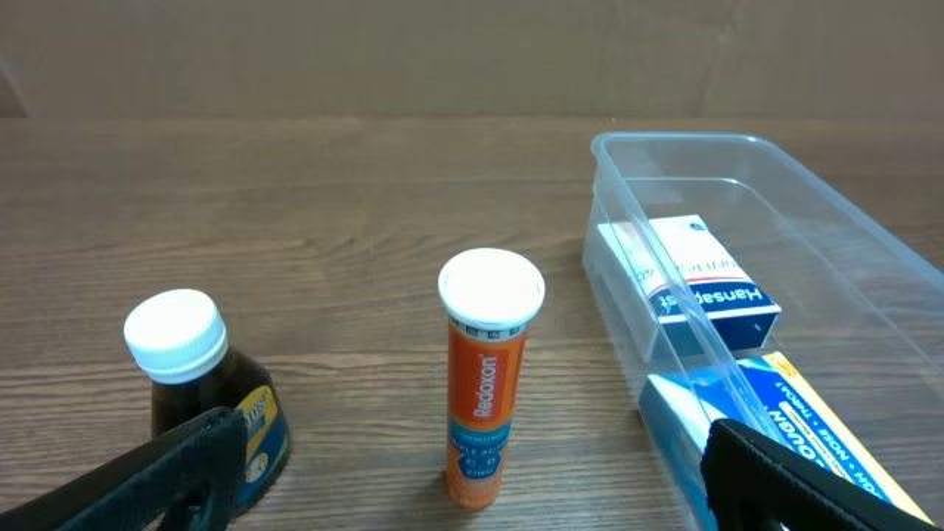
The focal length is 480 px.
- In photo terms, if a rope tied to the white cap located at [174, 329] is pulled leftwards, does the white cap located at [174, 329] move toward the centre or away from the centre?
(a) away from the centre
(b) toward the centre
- a
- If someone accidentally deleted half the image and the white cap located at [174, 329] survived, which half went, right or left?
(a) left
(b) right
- b
